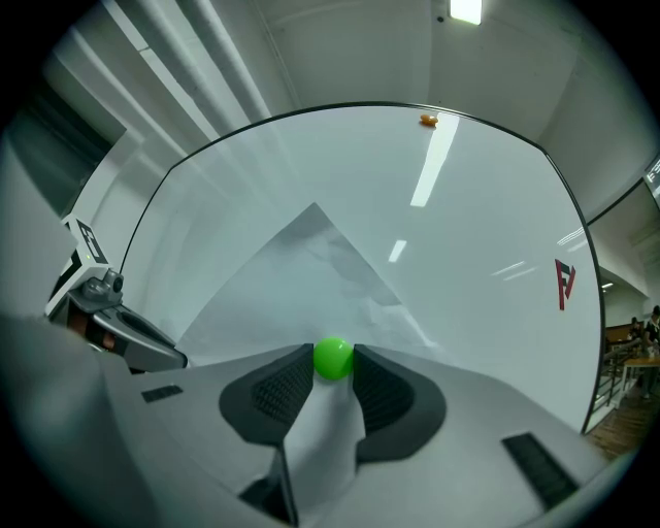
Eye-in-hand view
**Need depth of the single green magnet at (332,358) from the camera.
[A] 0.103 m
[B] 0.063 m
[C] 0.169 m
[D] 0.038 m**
A

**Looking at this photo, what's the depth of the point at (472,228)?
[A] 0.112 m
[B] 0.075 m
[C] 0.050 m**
A

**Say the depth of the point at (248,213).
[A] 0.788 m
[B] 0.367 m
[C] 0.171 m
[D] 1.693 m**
C

